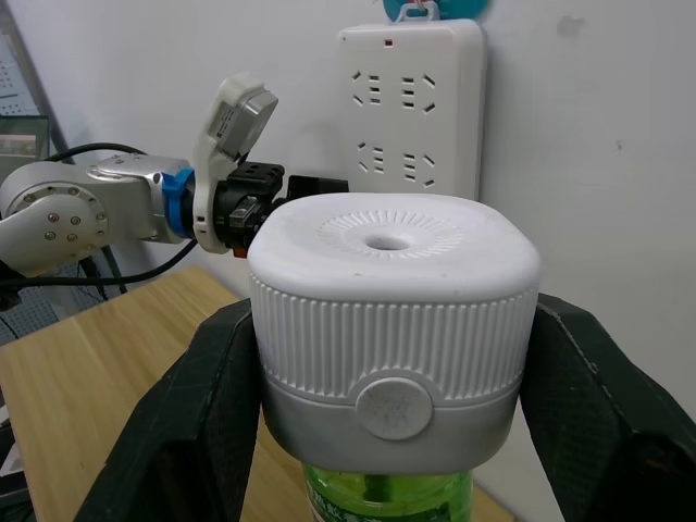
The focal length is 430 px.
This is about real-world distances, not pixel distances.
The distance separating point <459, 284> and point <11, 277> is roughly twenty-nine centimetres.
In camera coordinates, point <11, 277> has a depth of twenty-six centimetres.
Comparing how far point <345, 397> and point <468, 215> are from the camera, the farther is point <468, 215>.
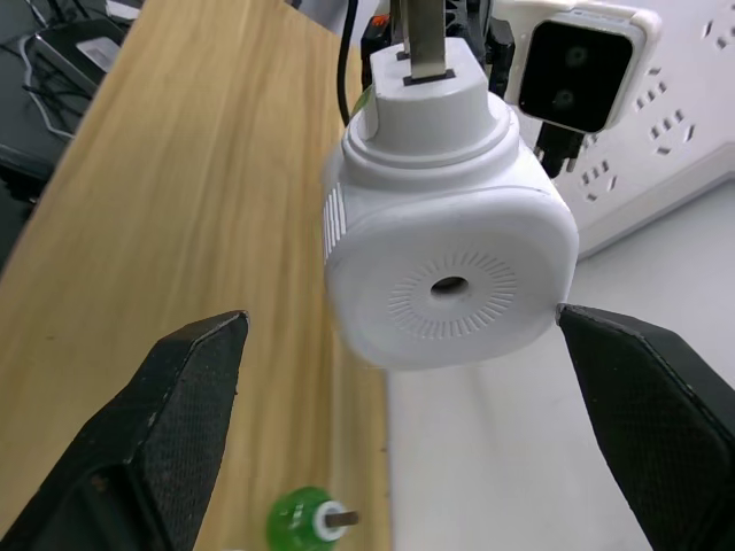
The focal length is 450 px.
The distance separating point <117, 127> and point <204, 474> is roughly thirty-seven centimetres.
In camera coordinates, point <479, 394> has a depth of thirty-two centimetres.
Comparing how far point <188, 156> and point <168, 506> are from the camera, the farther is point <188, 156>.
